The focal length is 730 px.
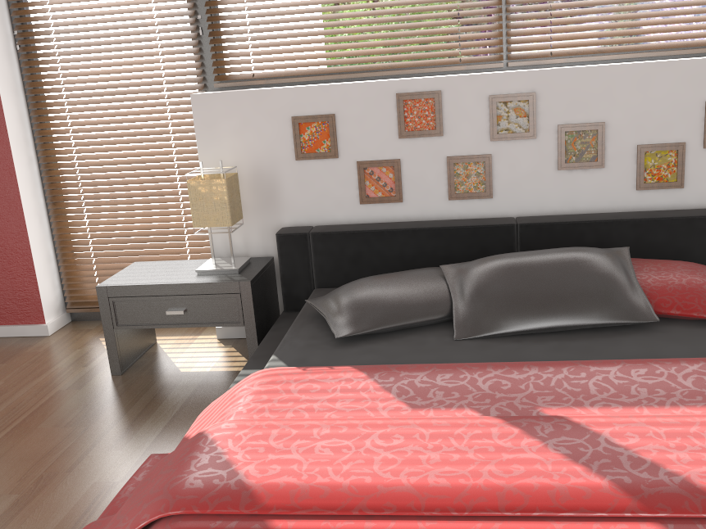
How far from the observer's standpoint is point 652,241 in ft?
10.0

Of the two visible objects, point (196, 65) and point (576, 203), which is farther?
point (196, 65)

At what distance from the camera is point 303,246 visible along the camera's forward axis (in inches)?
130

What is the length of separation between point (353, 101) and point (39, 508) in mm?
2033

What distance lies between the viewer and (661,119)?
3100 millimetres

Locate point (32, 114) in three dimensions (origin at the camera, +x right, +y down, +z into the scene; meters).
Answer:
(-1.65, -0.78, 3.79)

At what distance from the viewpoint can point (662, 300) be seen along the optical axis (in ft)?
8.47

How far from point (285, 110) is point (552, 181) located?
1.25m

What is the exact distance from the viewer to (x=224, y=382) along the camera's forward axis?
3.14 m

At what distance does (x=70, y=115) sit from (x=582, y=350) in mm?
2819

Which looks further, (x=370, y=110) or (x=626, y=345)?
(x=370, y=110)

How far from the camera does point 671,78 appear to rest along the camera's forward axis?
10.0ft

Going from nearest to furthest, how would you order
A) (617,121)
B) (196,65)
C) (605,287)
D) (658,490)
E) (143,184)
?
(658,490), (605,287), (617,121), (196,65), (143,184)

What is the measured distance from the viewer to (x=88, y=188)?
388cm

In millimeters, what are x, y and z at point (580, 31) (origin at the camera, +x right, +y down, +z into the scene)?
(1061, -1090, 3363)

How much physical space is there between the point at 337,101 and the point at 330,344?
47.7 inches

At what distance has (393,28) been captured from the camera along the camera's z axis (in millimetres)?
3415

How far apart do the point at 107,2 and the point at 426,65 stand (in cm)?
160

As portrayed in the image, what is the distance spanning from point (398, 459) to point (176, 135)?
8.22ft

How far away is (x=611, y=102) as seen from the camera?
10.2ft

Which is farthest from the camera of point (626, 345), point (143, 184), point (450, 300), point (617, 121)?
point (143, 184)

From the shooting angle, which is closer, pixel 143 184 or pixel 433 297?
pixel 433 297

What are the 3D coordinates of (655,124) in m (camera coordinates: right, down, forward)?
(1.31, -0.61, 3.11)
